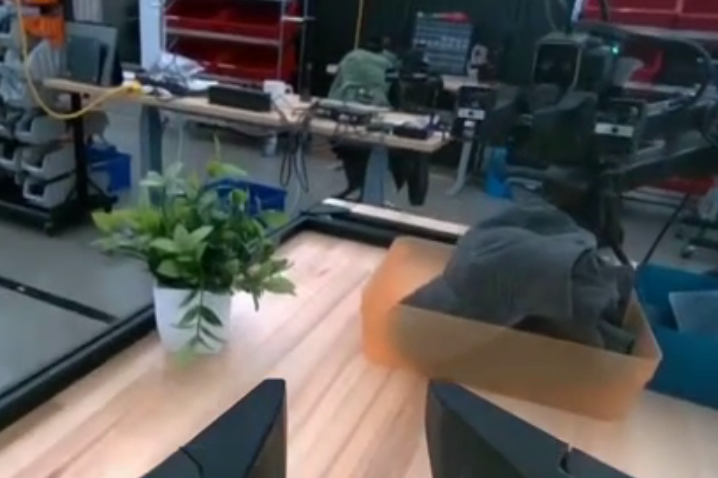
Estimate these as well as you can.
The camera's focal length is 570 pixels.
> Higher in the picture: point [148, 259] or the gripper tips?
point [148, 259]
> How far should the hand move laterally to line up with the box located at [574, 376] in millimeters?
214 mm to the right
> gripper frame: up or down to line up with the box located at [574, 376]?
down
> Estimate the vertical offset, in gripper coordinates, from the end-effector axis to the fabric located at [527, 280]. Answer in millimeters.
83 mm down
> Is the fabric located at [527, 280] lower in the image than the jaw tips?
no
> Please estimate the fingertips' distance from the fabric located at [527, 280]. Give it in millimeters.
about 403 mm
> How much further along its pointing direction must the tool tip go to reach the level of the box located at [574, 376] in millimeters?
about 335 mm
